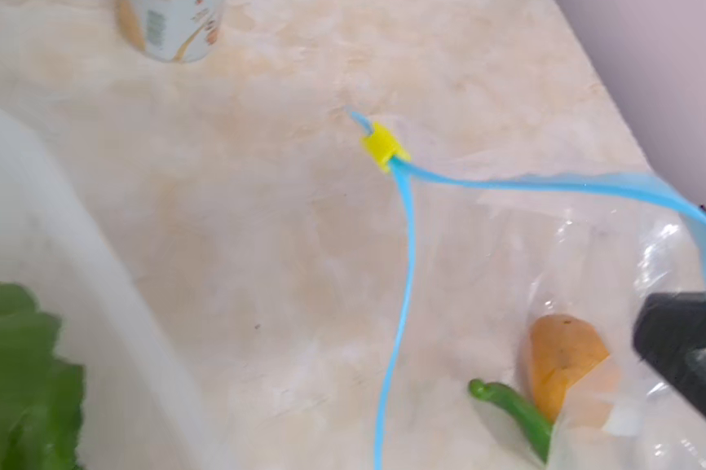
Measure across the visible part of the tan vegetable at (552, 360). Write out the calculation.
Real size ≈ 5.9 cm
Opposite edges: (529, 388), (585, 322)
Apparent size = √((585 − 529)² + (388 − 322)²) = 87 px
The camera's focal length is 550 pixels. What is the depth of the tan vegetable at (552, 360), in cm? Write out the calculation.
Depth = focal length × real size ÷ apparent size = 550 × 5.9 ÷ 87 = 37.3 cm
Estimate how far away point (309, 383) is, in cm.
33.4
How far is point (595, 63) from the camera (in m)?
0.718
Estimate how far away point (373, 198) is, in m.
0.416
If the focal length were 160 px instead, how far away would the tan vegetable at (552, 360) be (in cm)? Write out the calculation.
Depth = focal length × real size ÷ apparent size = 160 × 5.9 ÷ 87 = 10.9 cm
